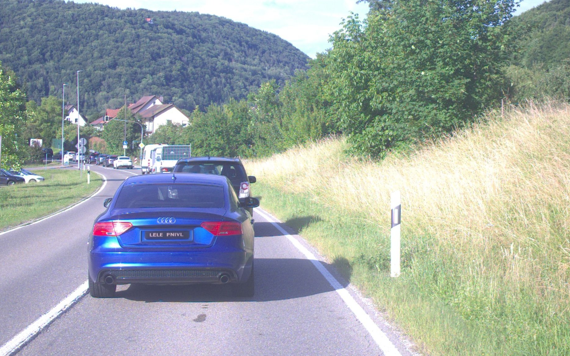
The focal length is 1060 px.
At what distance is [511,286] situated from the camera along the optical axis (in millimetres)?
10126

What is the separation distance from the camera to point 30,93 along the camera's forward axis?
6548 cm

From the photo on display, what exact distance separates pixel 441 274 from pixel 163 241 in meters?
3.14

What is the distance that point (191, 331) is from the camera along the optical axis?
374 inches

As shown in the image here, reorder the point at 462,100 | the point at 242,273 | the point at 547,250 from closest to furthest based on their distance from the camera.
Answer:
the point at 242,273 < the point at 547,250 < the point at 462,100

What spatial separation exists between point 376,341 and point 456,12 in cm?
2451

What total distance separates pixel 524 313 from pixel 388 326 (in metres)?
1.65

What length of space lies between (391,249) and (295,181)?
26.4 meters

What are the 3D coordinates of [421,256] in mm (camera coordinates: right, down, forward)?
(1780, 1016, 13738)

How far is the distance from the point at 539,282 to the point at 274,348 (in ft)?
11.3

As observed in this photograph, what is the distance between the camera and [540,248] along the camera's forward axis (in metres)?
12.7

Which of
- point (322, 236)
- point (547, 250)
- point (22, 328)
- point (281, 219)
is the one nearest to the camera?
point (22, 328)

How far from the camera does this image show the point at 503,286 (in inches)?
386

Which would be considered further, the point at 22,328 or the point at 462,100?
the point at 462,100

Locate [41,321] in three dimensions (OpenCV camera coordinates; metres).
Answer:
(-2.30, 1.35, 9.97)

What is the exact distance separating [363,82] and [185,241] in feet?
98.8

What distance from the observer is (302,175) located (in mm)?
41066

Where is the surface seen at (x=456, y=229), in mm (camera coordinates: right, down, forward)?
(2493, 750, 15375)

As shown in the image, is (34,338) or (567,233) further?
(567,233)

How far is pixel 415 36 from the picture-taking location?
34284 mm

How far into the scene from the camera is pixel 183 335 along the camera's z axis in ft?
30.7

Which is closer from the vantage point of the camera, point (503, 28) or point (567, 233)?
point (567, 233)

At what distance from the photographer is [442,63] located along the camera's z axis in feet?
115
